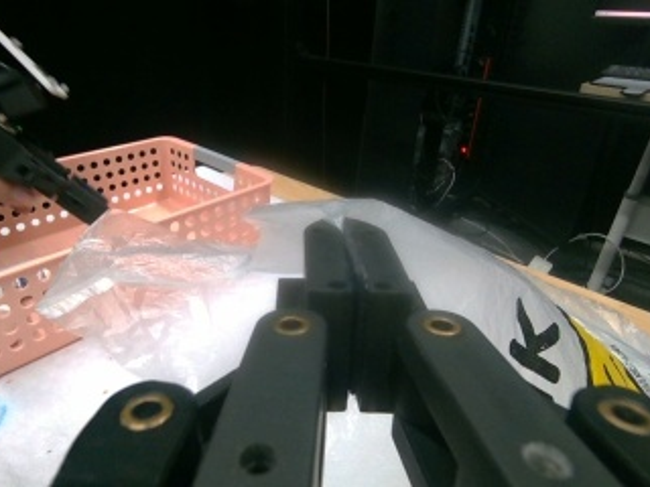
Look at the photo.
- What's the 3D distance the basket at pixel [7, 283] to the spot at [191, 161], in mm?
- approx. 275 millimetres
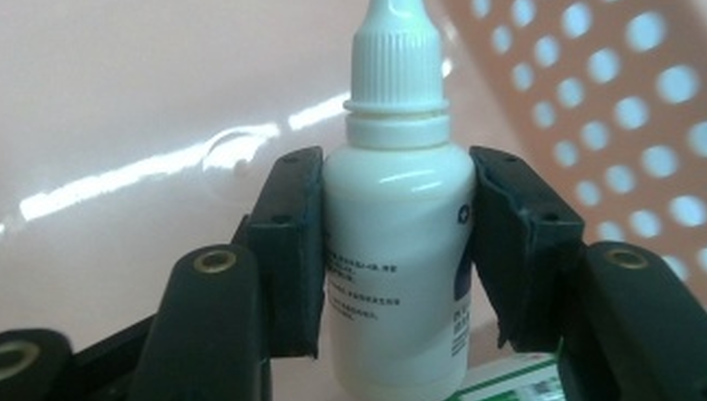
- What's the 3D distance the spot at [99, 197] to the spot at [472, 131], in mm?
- approx. 131 millimetres
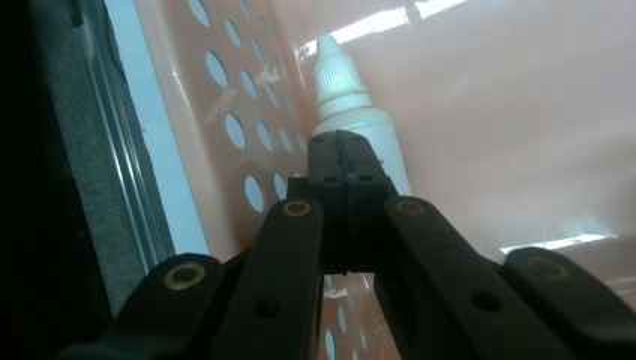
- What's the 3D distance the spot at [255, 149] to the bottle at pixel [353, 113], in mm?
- approx. 36 millimetres
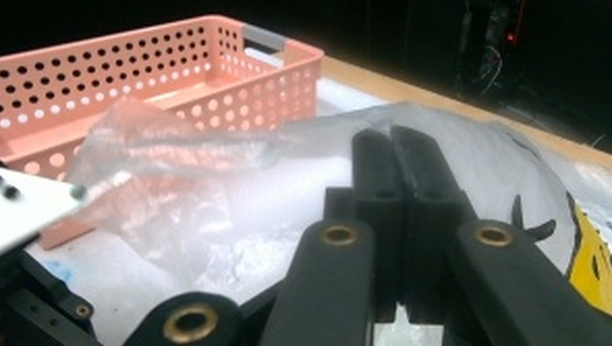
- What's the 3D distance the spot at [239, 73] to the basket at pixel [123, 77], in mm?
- approx. 132 millimetres
